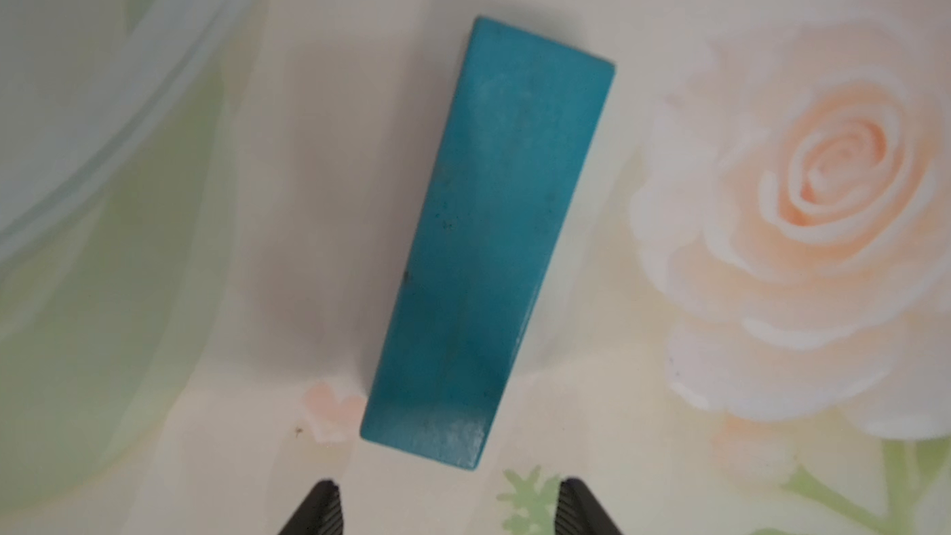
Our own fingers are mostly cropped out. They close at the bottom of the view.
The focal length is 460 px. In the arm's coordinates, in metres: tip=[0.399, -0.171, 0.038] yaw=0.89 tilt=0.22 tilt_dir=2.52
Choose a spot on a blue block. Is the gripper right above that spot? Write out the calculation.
Blue block: pixel (533, 88)
Going straight down, the gripper lands at: (456, 453)
Error right in the picture ≈ 0.015 m
Error up in the picture ≈ 0.079 m
Picture right, in the arm's axes = (cos(yaw), sin(yaw)) = (cos(0.89), sin(0.89)) = (0.629, 0.777)
Picture up, in the arm's axes = (-sin(yaw), cos(yaw)) = (-0.777, 0.629)
Move = error right · picture right + error up · picture up = 0.015 · (0.629, 0.777) + 0.079 · (-0.777, 0.629) = (-0.052, 0.061) m
Target = tip + move = (0.399, -0.171) + (-0.052, 0.061) = (0.347, -0.110) m
Distance to move = √((-0.052)² + 0.061²) = 0.080 m
Lined up (within 0.02 m)? 0.080 ≥ 0.02, so no
